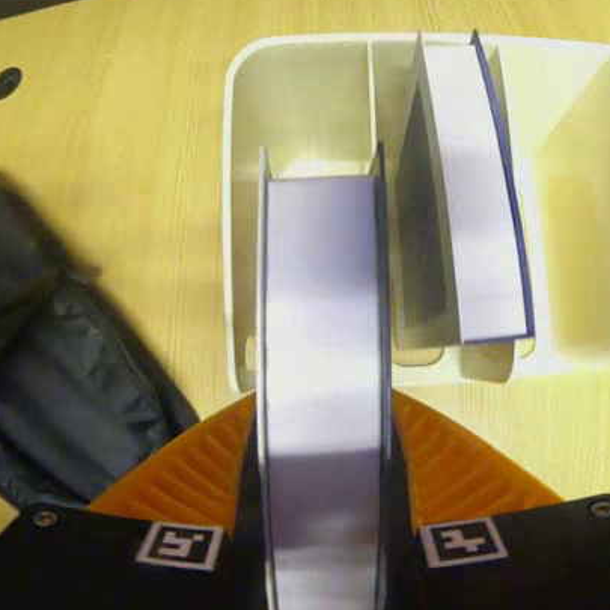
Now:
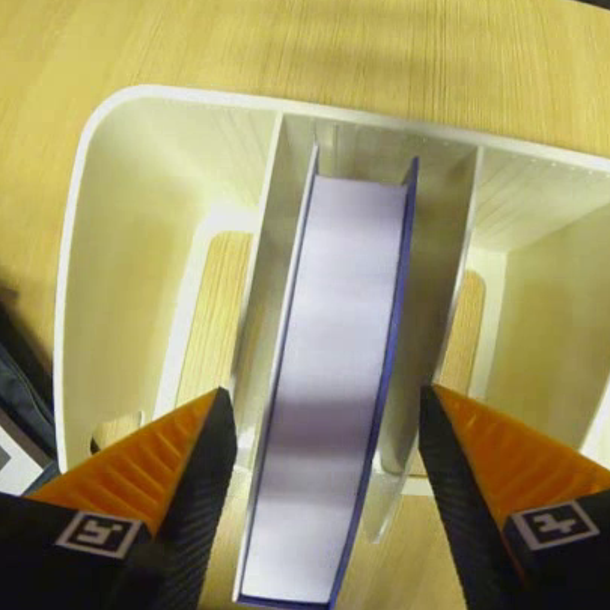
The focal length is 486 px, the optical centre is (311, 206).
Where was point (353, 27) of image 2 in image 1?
[362, 17]
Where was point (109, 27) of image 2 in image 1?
[158, 44]
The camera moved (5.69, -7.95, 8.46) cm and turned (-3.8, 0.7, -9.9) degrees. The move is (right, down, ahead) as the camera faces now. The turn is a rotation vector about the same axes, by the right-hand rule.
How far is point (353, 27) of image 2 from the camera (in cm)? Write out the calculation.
Match in image 1: (362, 17)
Lens distortion: too large to triangulate
Depth ≈ 39.9 cm
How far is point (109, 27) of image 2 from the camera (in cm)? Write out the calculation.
Match in image 1: (158, 44)
Lens distortion: too large to triangulate
Depth ≈ 42.5 cm
